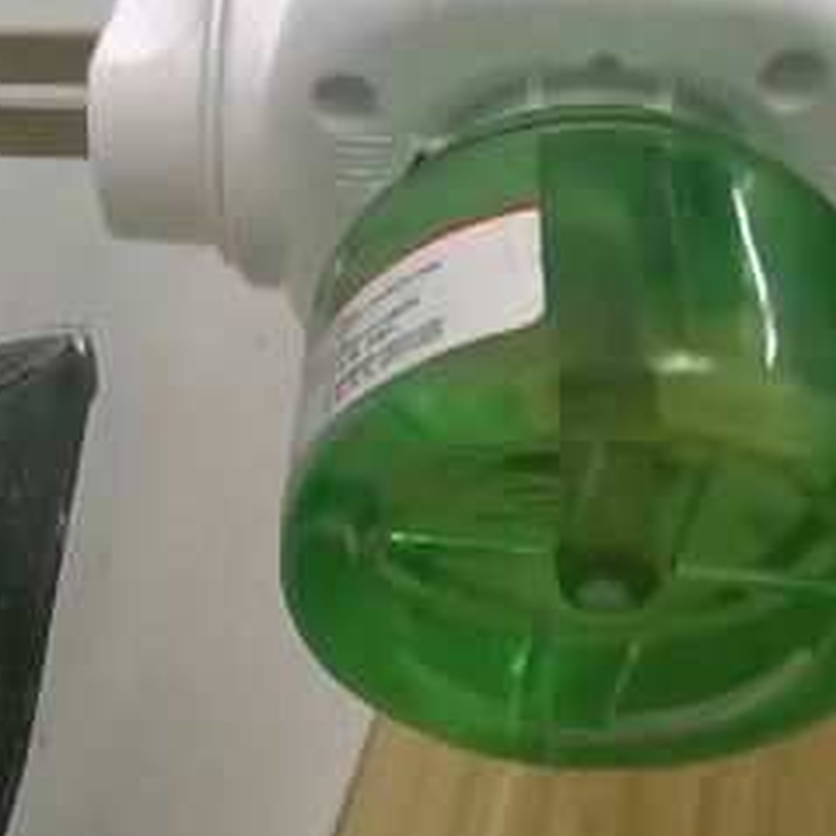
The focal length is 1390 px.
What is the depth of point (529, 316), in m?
0.082
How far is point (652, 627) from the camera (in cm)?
9.2
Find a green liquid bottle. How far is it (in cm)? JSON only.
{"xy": [596, 449], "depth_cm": 8.1}
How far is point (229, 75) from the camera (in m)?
0.103
